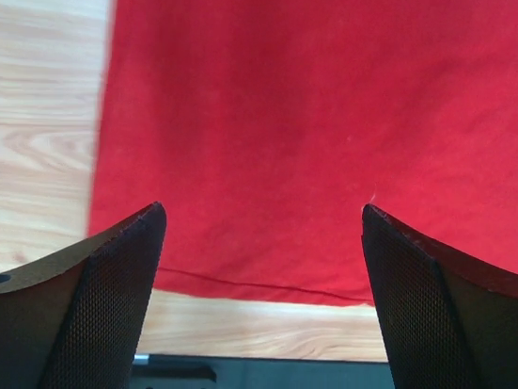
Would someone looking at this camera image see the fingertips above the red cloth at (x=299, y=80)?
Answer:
No.
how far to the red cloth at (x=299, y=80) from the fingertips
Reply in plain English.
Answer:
Approximately 7.2 cm.
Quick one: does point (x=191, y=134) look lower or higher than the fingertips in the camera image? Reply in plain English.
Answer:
Point (x=191, y=134) is higher in the camera image.
